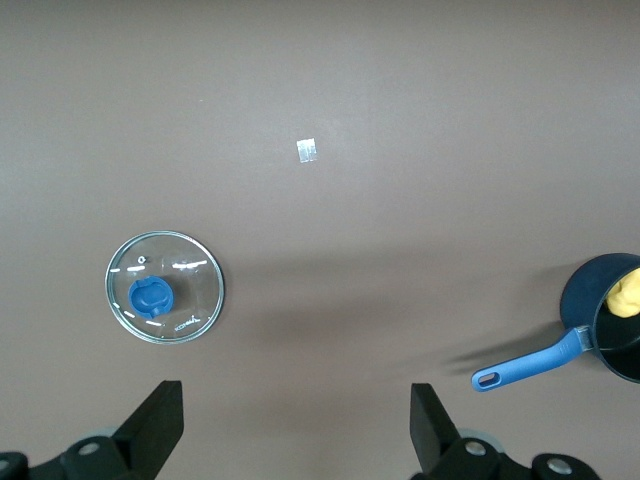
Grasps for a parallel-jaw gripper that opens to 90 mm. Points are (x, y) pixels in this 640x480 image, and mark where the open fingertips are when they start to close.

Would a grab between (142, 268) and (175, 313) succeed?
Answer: Yes

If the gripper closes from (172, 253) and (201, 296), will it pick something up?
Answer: No

